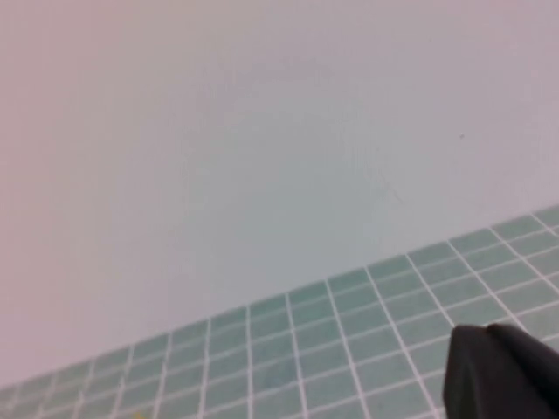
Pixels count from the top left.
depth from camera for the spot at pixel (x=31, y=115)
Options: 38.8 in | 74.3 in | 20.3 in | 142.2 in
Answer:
20.3 in
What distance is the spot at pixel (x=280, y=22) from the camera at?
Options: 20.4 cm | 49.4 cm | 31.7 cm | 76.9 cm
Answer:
49.4 cm
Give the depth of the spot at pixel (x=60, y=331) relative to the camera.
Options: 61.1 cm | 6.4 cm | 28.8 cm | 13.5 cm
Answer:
61.1 cm
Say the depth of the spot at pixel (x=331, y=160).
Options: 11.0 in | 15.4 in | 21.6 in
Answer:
21.6 in
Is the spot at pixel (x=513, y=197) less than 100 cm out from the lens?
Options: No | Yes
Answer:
Yes
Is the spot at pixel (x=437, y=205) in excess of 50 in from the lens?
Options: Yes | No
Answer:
No
